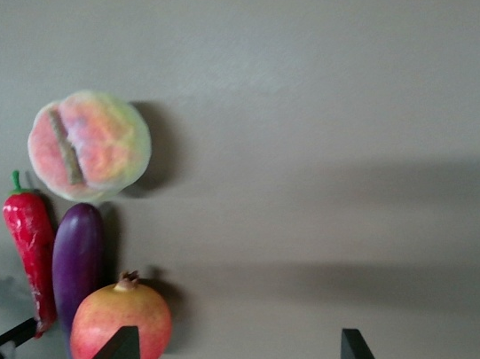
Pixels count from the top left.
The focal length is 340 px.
What's the sideways correction so the jaws line up with the purple eggplant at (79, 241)? Measure in centimetres.
Answer: 14 centimeters to the left
How much space is there between your fingertips and the pomegranate at (128, 302)? Measure in centimetres.
Answer: 14 centimeters
What's the offset between my fingertips and the peach, per axis of my own frame? Measure in centimetres.
Answer: 10 centimeters to the left, 10 centimeters up, 7 centimeters forward
How far should the end effector advance along its axis to be level with the purple eggplant? Measure in centimetres.
Answer: 11 centimeters
